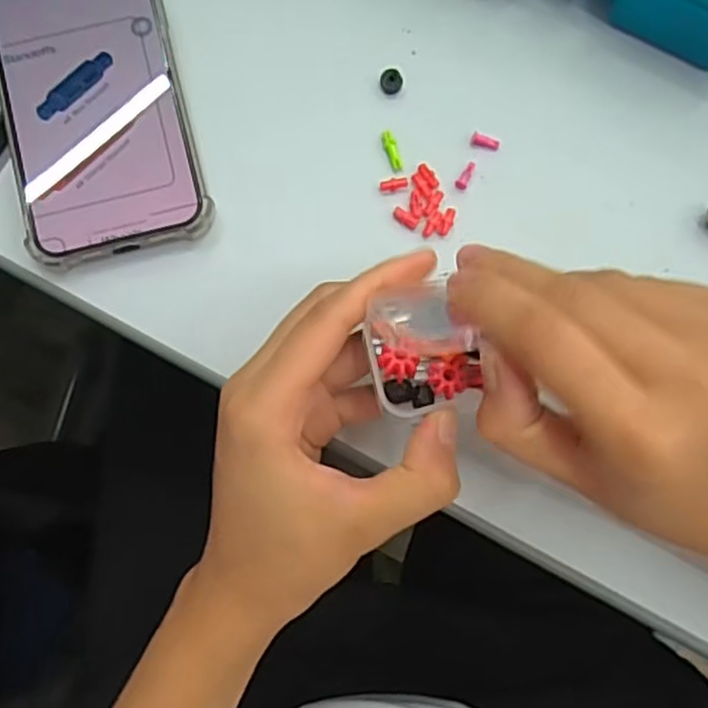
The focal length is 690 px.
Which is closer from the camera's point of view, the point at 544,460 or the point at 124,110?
the point at 544,460

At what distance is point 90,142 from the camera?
31.4 cm

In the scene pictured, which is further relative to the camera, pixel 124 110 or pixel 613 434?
pixel 124 110

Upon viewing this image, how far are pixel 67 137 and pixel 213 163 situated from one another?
0.066 m

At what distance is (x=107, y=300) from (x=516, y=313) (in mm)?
191

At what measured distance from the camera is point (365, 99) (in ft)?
1.074

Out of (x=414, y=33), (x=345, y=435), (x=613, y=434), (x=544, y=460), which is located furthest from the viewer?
(x=414, y=33)

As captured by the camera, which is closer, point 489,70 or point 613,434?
point 613,434

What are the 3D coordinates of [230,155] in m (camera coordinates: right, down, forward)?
(-0.057, -0.092, 0.322)

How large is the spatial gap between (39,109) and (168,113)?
5.8cm

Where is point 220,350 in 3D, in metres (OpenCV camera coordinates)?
(-0.059, -0.001, 0.308)

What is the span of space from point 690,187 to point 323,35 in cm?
18.6

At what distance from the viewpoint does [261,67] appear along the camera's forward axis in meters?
0.328

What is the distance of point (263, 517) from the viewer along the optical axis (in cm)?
24.2

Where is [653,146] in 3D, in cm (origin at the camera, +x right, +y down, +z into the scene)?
(14.0, -9.7, 32.4)

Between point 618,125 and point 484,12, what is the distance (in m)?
0.084

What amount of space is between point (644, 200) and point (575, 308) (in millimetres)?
145

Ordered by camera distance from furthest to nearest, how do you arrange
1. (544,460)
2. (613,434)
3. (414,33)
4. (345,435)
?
1. (414,33)
2. (345,435)
3. (544,460)
4. (613,434)

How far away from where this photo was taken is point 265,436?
234mm

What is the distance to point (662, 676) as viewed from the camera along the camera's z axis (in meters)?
0.451

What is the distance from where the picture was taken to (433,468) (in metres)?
0.233

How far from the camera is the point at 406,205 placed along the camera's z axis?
0.316 meters

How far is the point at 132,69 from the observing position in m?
0.318
